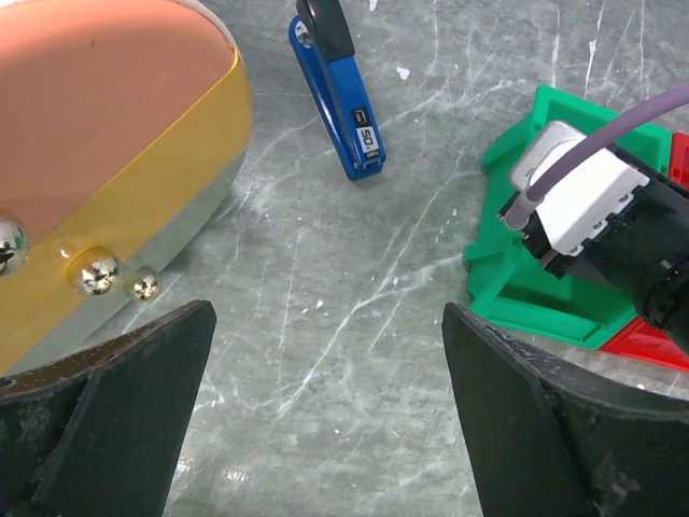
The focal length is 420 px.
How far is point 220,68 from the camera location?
170 millimetres

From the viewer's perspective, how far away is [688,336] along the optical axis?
0.713 ft

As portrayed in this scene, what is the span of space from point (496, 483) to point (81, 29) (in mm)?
156

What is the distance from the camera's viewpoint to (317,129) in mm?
363

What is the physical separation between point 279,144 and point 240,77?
16.8 cm

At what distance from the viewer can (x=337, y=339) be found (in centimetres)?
34.5

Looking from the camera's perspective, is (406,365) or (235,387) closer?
(235,387)

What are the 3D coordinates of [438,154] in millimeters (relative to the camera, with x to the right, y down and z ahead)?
(86, -96, 380)

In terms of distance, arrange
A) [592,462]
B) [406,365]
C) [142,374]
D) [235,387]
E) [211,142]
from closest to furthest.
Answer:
[592,462], [142,374], [211,142], [235,387], [406,365]

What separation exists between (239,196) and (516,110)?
27.2cm

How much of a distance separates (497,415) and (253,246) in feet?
0.878

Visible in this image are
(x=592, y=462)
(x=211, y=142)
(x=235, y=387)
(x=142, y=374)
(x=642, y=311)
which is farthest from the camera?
(x=235, y=387)

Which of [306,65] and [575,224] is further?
[306,65]

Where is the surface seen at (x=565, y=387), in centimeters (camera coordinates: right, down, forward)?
(4.2, 2.4, 8.0)

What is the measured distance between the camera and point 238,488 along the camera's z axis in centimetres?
31.9

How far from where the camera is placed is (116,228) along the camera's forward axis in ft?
0.639

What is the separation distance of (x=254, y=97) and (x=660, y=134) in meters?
0.330

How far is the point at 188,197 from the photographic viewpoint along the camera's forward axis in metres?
0.236

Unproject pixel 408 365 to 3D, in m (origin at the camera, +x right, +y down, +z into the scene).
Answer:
(0.054, 0.087, 0.352)

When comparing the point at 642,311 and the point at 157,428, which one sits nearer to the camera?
the point at 157,428

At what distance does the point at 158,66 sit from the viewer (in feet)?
0.455

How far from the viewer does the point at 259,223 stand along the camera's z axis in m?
0.345

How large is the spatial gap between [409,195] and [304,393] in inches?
7.45
